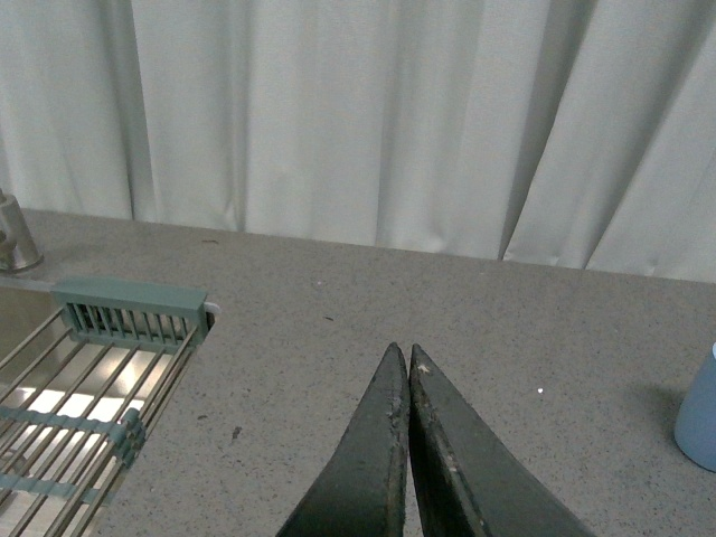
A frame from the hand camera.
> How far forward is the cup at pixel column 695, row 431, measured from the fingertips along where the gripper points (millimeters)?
193
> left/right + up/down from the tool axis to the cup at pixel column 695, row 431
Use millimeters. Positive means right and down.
[+291, +246]
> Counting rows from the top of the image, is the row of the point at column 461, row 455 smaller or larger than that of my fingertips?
larger
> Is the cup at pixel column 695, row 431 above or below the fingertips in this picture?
below
